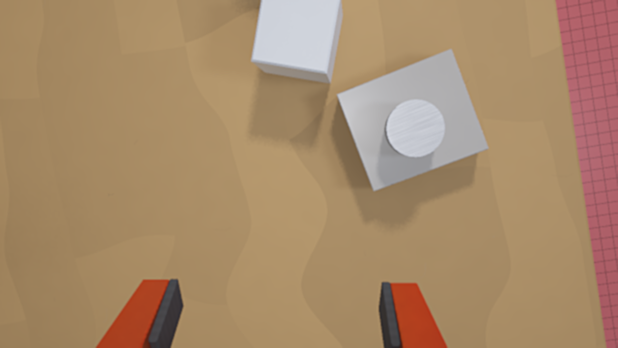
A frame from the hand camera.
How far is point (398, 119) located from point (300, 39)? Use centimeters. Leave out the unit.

7

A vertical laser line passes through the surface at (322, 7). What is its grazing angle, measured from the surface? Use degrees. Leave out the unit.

90

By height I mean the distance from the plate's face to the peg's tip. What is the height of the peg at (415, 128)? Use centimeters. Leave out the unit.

2

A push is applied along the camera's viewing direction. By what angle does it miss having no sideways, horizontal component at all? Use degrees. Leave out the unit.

7

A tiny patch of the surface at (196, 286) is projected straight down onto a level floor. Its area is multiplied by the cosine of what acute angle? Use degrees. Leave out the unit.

0

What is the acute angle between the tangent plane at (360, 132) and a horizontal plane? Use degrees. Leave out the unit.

0

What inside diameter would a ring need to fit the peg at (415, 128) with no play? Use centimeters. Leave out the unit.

3

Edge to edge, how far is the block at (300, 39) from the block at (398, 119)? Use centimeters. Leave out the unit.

1

